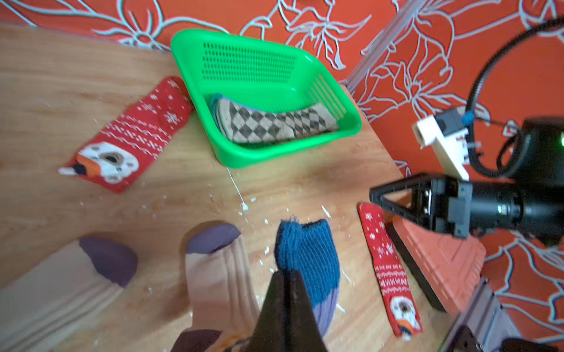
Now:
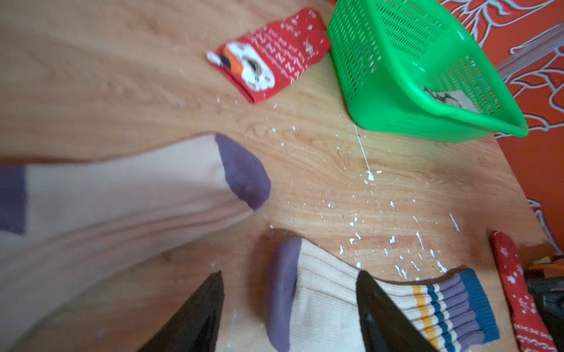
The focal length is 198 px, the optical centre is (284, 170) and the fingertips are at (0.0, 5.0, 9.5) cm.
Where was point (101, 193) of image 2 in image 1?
out of view
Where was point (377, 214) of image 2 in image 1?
[252, 235]
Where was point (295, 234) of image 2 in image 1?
[174, 285]
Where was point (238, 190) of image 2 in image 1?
[109, 275]
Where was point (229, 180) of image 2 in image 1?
[100, 271]
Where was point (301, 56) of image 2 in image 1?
[161, 130]
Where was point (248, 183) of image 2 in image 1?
[116, 268]
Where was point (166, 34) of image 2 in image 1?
[13, 163]
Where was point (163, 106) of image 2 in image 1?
[23, 233]
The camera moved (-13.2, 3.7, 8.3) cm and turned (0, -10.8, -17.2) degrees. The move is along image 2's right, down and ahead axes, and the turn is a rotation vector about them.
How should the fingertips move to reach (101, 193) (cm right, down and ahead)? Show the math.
In image 1: out of view, so can't triangulate
Depth ≈ 13.2 cm
Right of the camera = (x - centre x) * depth / focal length = (101 - 284) * 13.2 / 198 = -12.2 cm
Down from the camera = (y - centre y) * depth / focal length = (193 - 170) * 13.2 / 198 = 1.5 cm
Offset = (right, down, depth) - fingertips = (-12.2, 1.5, 13.2) - (0.0, 5.0, 9.5) = (-12.2, -3.5, 3.7) cm
If I closed now, would that point be between the fingertips? no
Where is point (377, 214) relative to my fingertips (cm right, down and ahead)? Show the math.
In image 1: (252, 235)
Lens distortion: small
Corrected for the turn = (252, 235) rotated by (0, 10.8, 17.2) degrees = (272, 227)
Shift in x = 272 - 377 = -105 px
Pixels from centre = 272 - 284 = -12 px
Depth = (focal length * move right - pixels from centre * move ahead) / shift = (198 * (-13.2) - (-12) * 8.3) / (-105) = (-2613.6 - (-99.6)) / (-105) = -2514 / (-105) = 23.9 cm
Right of the camera ≈ 11.2 cm
Down from the camera ≈ 5.0 cm
Offset = (right, down, depth) - fingertips = (11.2, 5.0, 23.9) - (0.0, 5.0, 9.5) = (11.2, 0.0, 14.4) cm
If I closed now, would that point be between the fingertips? no
